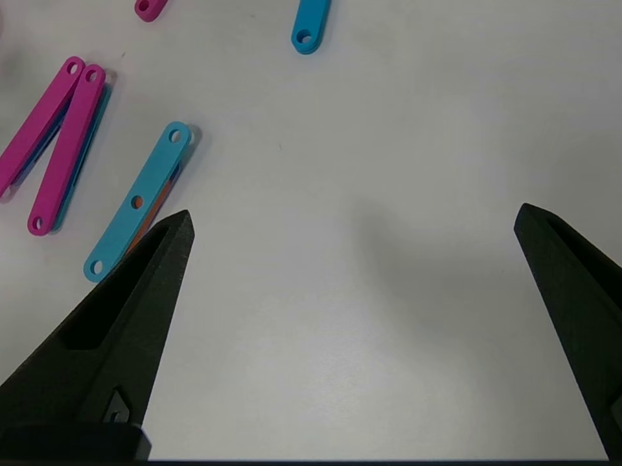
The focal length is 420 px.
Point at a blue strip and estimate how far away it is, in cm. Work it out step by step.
Pixel: (164, 160)
Opposite edges: (93, 281), (185, 126)
Size in the image = sqrt((185 - 93)^2 + (281 - 126)^2) = 180 px
Physical size: about 11.7 cm
Depth = focal length * physical size / size in the image = 420 * 11.7 / 180 = 27.3 cm
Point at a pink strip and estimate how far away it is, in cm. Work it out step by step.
Pixel: (92, 78)
Opposite edges: (36, 235), (97, 65)
Size in the image = sqrt((97 - 36)^2 + (235 - 65)^2) = 181 px
Physical size: about 12.8 cm
Depth = focal length * physical size / size in the image = 420 * 12.8 / 181 = 29.7 cm
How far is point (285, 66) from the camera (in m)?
0.274
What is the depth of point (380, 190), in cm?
24.3
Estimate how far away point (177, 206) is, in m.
0.277
